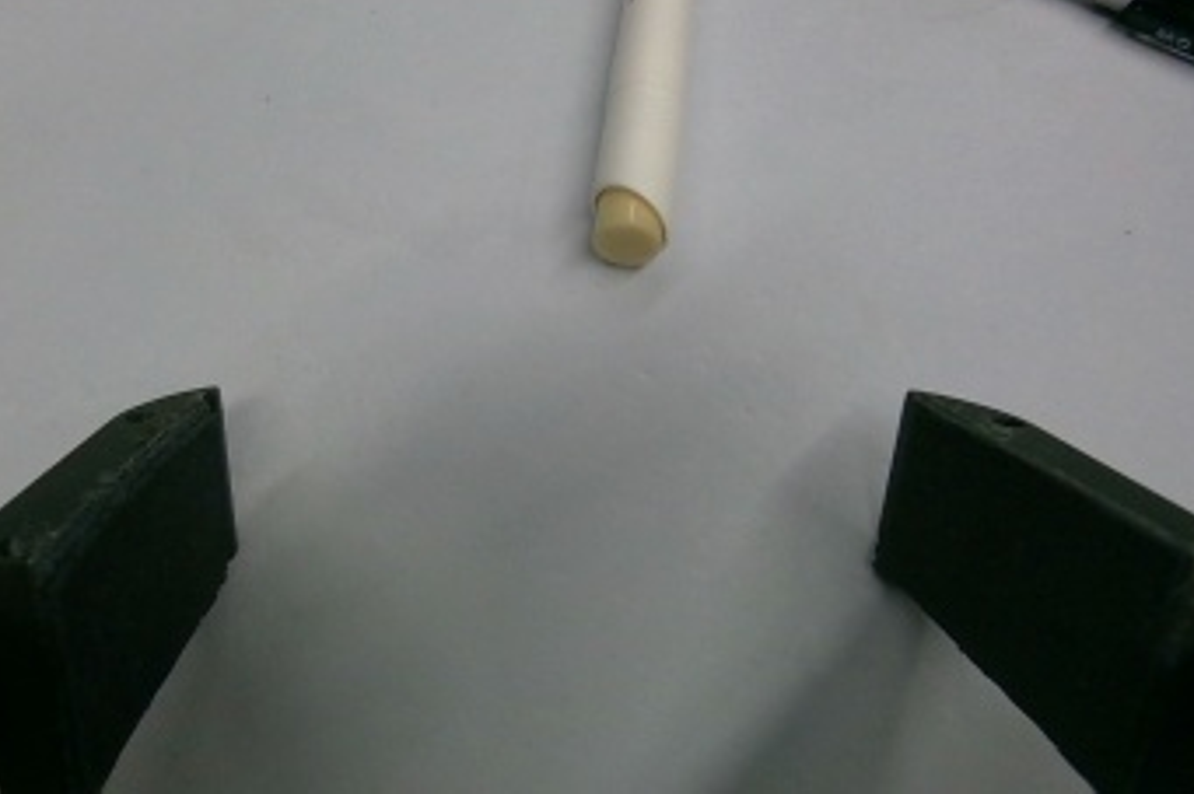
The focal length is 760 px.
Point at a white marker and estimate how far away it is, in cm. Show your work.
Pixel: (646, 71)
Endpoints: (607, 104), (680, 114)
Size in pixels = sqrt((680 - 607)^2 + (114 - 104)^2) = 74 px
Physical size ≈ 1.2 cm
Depth = focal length * physical size / size in pixels = 760 * 1.2 / 74 = 12.3 cm
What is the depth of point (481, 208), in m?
0.128
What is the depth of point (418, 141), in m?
0.135
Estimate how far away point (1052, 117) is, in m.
0.137
